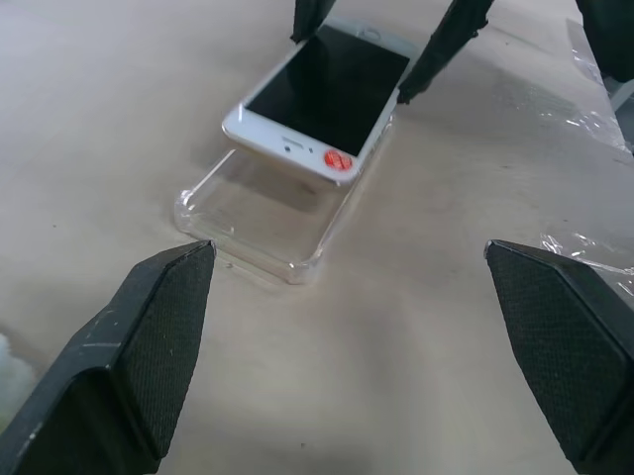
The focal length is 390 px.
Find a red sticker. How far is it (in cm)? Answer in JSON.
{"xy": [335, 160], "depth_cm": 14.6}
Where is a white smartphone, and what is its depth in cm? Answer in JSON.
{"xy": [315, 116], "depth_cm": 15.9}
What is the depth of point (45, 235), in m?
0.12
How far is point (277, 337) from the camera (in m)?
0.12
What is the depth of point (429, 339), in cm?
12.3
